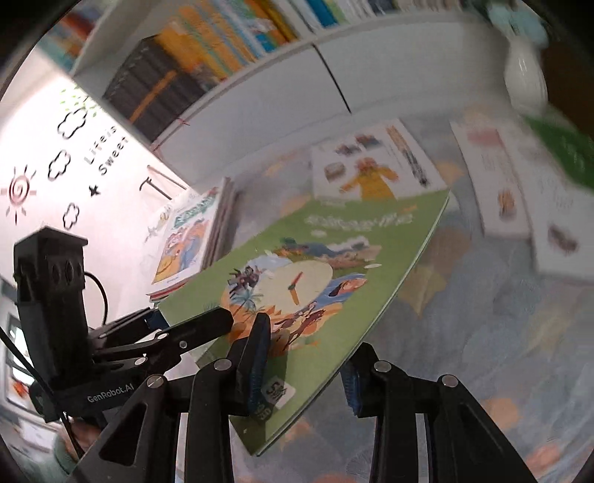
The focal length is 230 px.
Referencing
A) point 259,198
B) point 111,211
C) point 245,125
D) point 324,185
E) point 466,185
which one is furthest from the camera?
point 111,211

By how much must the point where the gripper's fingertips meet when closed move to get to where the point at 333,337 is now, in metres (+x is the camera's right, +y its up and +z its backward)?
(0.016, 0.000, 0.026)

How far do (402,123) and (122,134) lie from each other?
6.540 ft

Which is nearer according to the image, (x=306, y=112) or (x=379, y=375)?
(x=379, y=375)

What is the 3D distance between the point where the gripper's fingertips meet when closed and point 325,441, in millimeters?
137

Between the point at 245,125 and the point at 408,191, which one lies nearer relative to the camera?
the point at 408,191

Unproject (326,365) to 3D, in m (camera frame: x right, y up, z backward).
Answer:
(0.012, -0.045, -0.091)

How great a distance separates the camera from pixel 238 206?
0.409 m

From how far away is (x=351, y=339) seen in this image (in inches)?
3.85

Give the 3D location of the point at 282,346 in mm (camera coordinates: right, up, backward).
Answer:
(-8, -45, -113)

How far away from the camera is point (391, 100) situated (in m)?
0.356

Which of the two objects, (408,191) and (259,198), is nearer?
(408,191)

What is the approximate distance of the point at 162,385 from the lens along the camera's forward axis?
0.062m

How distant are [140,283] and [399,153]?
65.7 centimetres

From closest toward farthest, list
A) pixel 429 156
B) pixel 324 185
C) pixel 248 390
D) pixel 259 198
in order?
pixel 248 390, pixel 429 156, pixel 324 185, pixel 259 198

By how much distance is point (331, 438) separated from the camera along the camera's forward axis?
161mm

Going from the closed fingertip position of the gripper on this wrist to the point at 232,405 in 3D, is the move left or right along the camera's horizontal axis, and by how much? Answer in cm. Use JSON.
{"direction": "left", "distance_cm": 2.4}

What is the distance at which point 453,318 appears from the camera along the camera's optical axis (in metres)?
0.160

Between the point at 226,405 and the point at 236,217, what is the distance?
14.31 inches

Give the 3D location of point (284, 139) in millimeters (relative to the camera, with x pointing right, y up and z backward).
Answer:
(-31, 271, -469)

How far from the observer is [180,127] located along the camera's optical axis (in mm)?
458

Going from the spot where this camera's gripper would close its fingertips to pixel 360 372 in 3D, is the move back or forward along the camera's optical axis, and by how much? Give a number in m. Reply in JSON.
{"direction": "back", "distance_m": 0.052}

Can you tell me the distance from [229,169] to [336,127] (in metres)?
0.291

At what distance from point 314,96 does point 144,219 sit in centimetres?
159.4

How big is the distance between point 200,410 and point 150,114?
2.173ft

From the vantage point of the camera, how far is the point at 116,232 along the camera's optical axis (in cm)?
123.1

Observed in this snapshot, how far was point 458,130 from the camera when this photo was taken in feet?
0.765
